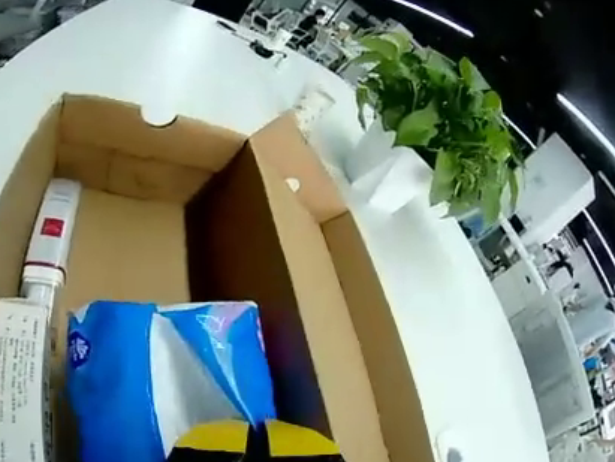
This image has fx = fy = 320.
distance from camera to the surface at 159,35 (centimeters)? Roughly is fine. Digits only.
59
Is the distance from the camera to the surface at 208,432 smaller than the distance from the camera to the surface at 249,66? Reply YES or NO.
YES
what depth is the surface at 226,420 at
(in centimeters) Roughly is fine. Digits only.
9
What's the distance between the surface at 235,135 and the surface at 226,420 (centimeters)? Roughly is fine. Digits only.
21
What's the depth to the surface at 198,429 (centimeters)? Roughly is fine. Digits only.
8
